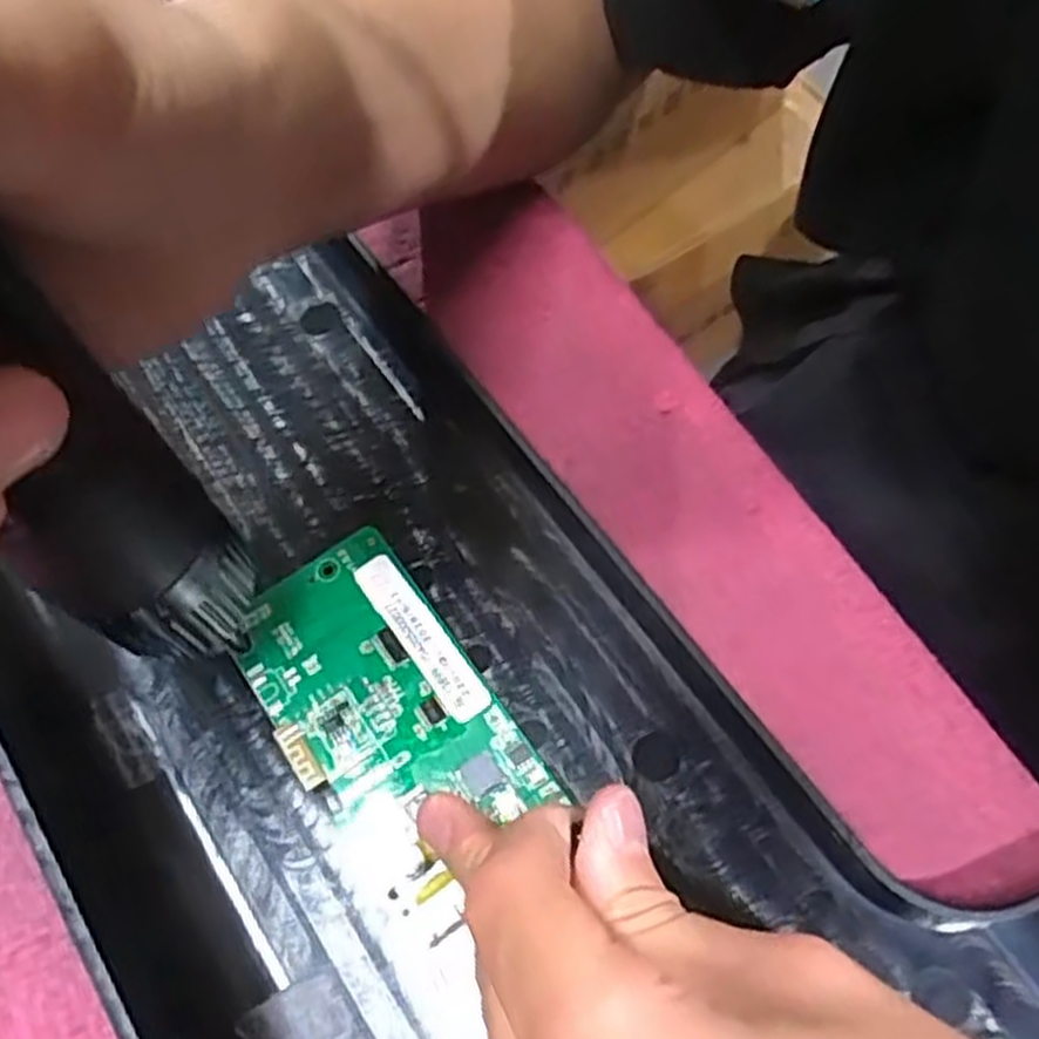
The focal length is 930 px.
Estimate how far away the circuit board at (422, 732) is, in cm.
22.7
